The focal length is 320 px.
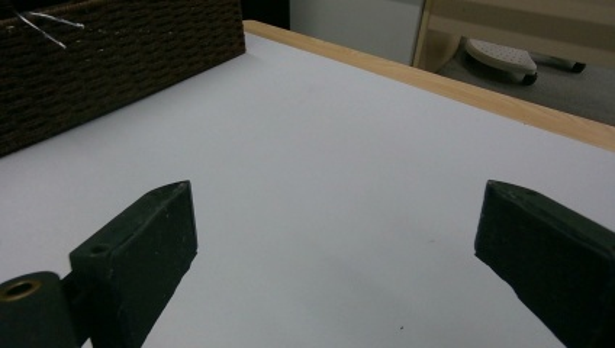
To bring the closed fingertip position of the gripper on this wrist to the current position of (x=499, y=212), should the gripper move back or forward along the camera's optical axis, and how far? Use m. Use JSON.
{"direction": "back", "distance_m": 0.030}

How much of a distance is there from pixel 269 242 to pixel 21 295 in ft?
0.677

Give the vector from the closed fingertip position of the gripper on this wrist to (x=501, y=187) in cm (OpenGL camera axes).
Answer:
(4.3, 0.3, 2.9)

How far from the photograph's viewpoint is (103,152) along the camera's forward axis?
347mm

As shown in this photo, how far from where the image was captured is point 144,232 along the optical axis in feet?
0.224

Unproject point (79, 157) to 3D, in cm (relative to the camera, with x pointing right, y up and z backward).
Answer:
(-25.0, 1.8, -34.3)

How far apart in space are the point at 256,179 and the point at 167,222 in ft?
0.771

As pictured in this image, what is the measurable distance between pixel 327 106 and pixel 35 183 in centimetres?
32.6

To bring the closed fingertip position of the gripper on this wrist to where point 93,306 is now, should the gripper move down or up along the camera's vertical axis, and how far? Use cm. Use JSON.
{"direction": "down", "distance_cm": 1.9}

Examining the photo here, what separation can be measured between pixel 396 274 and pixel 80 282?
0.211 metres

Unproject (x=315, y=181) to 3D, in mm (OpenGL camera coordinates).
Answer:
(8, -8, -305)

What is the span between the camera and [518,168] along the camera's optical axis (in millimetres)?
310

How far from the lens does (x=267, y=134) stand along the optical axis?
0.363 m

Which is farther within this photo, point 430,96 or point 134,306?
point 430,96

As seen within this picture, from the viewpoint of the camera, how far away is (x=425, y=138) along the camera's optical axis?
1.144ft

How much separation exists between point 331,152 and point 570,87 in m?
1.791

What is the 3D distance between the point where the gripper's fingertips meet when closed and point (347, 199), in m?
0.178

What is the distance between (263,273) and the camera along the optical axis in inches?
9.31

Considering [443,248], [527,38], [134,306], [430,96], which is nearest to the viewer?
[134,306]

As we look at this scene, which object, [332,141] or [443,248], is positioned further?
[332,141]

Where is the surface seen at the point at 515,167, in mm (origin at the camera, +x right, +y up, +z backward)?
(207, 6, -311)

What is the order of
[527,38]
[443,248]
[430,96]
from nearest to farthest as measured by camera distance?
[443,248] < [430,96] < [527,38]

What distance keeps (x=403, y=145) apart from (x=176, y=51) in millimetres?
330

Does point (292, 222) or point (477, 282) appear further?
point (292, 222)

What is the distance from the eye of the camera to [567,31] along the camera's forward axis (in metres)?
1.076

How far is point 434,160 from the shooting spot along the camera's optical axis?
1.060 ft

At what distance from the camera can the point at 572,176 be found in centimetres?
30.0
